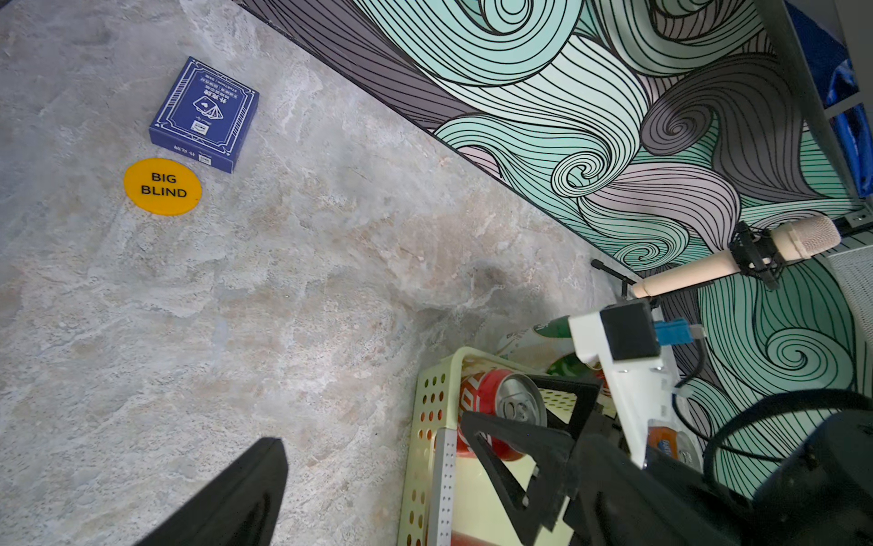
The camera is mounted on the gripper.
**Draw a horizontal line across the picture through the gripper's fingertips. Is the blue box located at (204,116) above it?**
yes

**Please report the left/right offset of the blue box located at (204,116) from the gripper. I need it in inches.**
left 8

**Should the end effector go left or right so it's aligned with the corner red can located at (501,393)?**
right

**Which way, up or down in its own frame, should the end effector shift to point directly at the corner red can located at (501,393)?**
down

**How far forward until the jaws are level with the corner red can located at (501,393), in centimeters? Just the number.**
11

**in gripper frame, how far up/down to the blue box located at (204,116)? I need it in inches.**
up 3

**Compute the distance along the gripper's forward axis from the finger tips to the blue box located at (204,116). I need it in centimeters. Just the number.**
24

